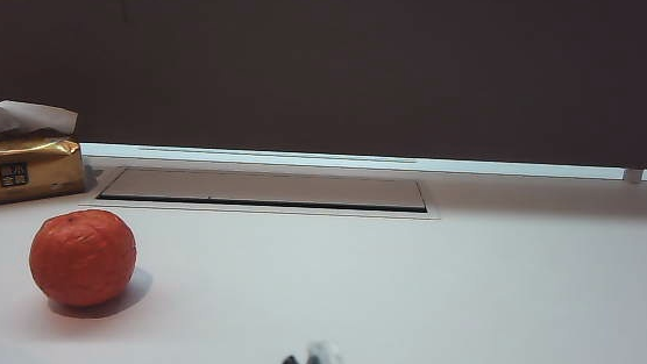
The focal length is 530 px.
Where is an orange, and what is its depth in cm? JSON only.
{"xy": [83, 251], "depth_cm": 37.8}
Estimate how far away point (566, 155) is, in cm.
71.8
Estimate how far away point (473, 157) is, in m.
0.717
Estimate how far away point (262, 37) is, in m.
0.648
